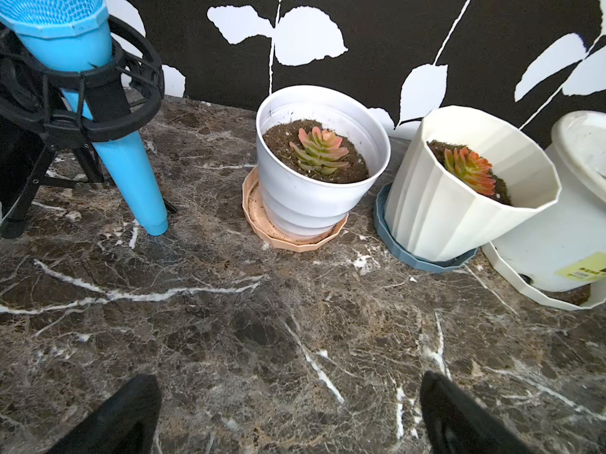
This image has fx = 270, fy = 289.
To touch the pink-green succulent seen at [323, 151], the robot must shift its gripper 0.03 meters to the right, 0.04 meters up and 0.21 meters forward.
